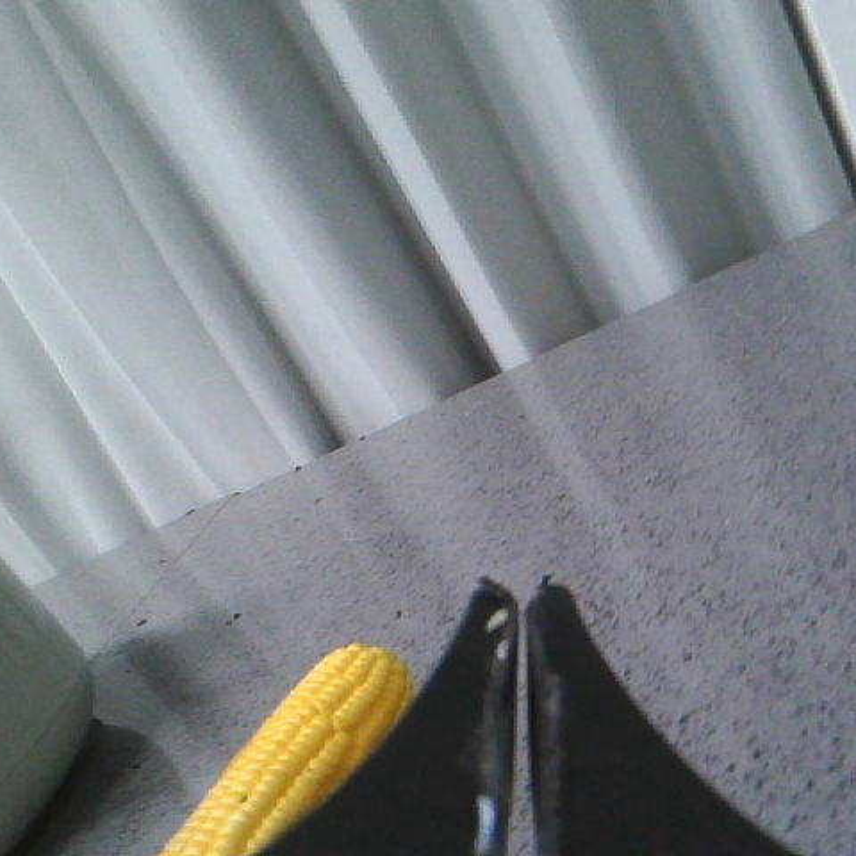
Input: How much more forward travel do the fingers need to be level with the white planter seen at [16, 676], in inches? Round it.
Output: Approx. 9 inches.
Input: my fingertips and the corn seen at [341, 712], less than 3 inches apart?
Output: No
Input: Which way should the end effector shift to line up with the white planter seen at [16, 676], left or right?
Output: Left.
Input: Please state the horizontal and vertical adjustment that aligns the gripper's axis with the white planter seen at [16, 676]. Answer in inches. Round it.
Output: 8 inches left, then 7 inches down.
